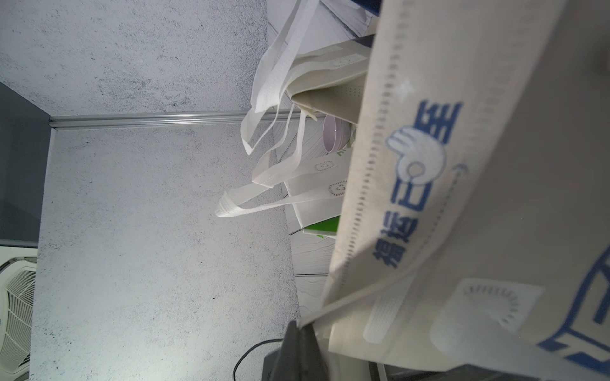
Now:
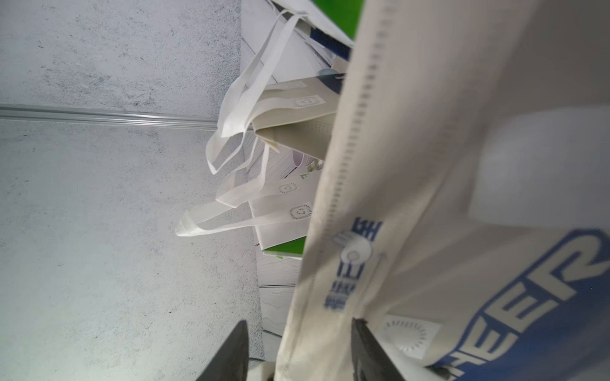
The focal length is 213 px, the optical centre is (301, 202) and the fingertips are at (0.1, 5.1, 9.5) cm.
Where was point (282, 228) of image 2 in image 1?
[321, 205]
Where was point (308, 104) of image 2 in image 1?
[346, 63]
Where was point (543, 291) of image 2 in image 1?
out of view
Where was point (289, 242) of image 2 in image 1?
[329, 219]
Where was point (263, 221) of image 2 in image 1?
[300, 198]
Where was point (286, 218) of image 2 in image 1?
[325, 195]
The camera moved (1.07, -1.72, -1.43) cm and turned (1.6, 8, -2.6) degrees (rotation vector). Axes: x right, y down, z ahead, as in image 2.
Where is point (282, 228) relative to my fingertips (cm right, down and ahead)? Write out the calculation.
Match in image 1: (321, 205)
Lens distortion: small, but non-square pixels can throw off triangulation
Depth ≈ 23.4 cm
Right of the camera ≈ -2.0 cm
Down from the camera ≈ 2.7 cm
From the fingertips = (right, down, depth) - fingertips = (-2.0, 2.7, 23.4) - (0.1, 5.1, 9.5) = (-2.1, -2.4, 13.9) cm
Between the fingers? no
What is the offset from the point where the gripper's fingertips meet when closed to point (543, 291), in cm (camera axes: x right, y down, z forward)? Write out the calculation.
Match in image 1: out of view, so can't triangulate
Depth ≈ 8.2 cm
Right of the camera ≈ 9.4 cm
Down from the camera ≈ 3.2 cm
From the fingertips = (right, down, depth) - fingertips = (9.4, 3.2, 8.2) - (0.1, 5.1, 9.5) = (9.3, -1.9, -1.3) cm
Between the fingers? no
